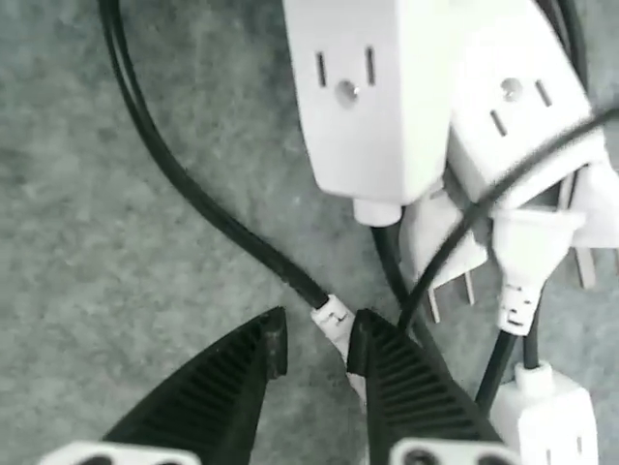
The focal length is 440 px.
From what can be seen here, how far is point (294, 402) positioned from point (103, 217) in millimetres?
85

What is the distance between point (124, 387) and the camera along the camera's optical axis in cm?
12.6

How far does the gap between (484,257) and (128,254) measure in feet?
0.337

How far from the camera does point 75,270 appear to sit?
4.36 inches

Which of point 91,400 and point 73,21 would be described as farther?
point 91,400

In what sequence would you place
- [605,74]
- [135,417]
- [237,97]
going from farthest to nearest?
[605,74], [237,97], [135,417]

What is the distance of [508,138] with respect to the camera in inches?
4.00

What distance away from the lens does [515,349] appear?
0.522ft

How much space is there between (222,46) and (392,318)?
3.80 inches

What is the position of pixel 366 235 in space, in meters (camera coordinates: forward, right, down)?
(0.132, 0.018, 0.002)

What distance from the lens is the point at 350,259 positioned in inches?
5.27

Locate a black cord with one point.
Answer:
(306,286)

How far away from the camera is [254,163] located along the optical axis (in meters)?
0.114

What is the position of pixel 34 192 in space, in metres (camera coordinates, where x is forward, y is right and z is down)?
(0.102, -0.063, -0.008)

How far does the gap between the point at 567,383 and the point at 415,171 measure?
4.72 inches

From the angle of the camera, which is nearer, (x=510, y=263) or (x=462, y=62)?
(x=462, y=62)

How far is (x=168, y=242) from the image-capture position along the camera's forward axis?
0.378ft

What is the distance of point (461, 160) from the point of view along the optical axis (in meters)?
0.105
